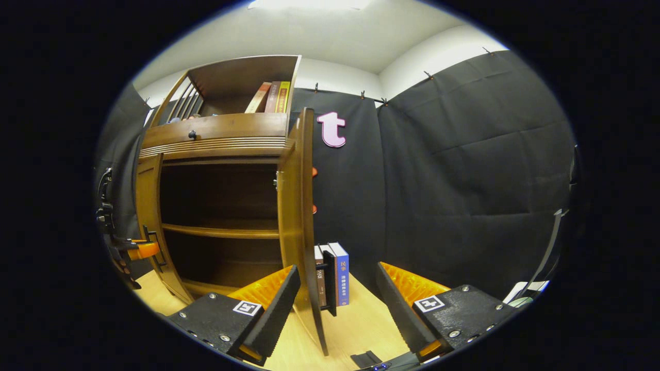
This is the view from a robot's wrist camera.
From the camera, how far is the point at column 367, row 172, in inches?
44 in

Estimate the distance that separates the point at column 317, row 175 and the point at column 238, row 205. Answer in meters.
0.53 m

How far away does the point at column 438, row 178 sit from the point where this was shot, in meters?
0.77 m

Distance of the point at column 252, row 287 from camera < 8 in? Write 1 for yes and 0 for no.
1

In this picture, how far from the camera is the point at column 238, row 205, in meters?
0.73 m

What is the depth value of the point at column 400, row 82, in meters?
1.63 m

